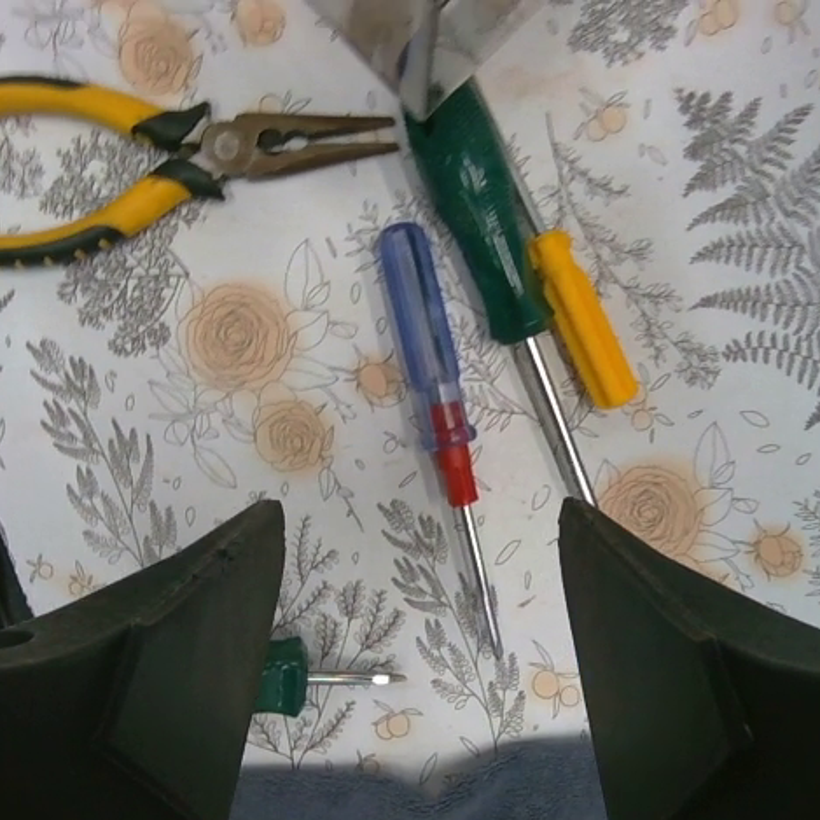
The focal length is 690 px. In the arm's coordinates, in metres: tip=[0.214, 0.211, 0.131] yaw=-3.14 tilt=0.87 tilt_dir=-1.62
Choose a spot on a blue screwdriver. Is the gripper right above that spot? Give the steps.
Blue screwdriver: at (429, 354)
Going straight down, the gripper lands at: (404, 475)
Error right in the picture: about 0.008 m
Error up in the picture: about 0.044 m
Picture right, in the arm's axes = (cos(yaw), sin(yaw)) = (cos(-3.14), sin(-3.14)) = (-1.000, -0.002)
Picture up, in the arm's axes = (-sin(yaw), cos(yaw)) = (0.002, -1.000)
Move = error right * picture right + error up * picture up = 0.008 * (-1.000, -0.002) + 0.044 * (0.002, -1.000) = (-0.008, -0.044) m
New position = tip + move = (0.214, 0.211) + (-0.008, -0.044) = (0.206, 0.167) m
Distance to move = sqrt((-0.008)^2 + (-0.044)^2) = 0.045 m
Lined up (within 0.02 m)? 0.045 >= 0.02, so no
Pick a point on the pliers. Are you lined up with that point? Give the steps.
Pliers: at (245, 147)
Going straight down, the gripper lands at: (404, 475)
Error right in the picture: about -0.057 m
Error up in the picture: about 0.117 m
Picture right, in the arm's axes = (cos(yaw), sin(yaw)) = (cos(-3.14), sin(-3.14)) = (-1.000, -0.002)
Picture up, in the arm's axes = (-sin(yaw), cos(yaw)) = (0.002, -1.000)
Move = error right * picture right + error up * picture up = -0.057 * (-1.000, -0.002) + 0.117 * (0.002, -1.000) = (0.057, -0.117) m
New position = tip + move = (0.214, 0.211) + (0.057, -0.117) = (0.271, 0.094) m
Distance to move = sqrt(0.057^2 + (-0.117)^2) = 0.130 m
Lined up (within 0.02 m)? 0.130 >= 0.02, so no
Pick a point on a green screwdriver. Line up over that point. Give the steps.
Green screwdriver: at (284, 682)
Going straight down, the gripper lands at: (404, 475)
Error right in the picture: about -0.042 m
Error up in the picture: about -0.071 m
Picture right, in the arm's axes = (cos(yaw), sin(yaw)) = (cos(-3.14), sin(-3.14)) = (-1.000, -0.002)
Picture up, in the arm's axes = (-sin(yaw), cos(yaw)) = (0.002, -1.000)
Move = error right * picture right + error up * picture up = -0.042 * (-1.000, -0.002) + (-0.071) * (0.002, -1.000) = (0.042, 0.071) m
New position = tip + move = (0.214, 0.211) + (0.042, 0.071) = (0.256, 0.282) m
Distance to move = sqrt(0.042^2 + 0.071^2) = 0.082 m
Lined up already (within 0.02 m)? 0.082 >= 0.02, so no
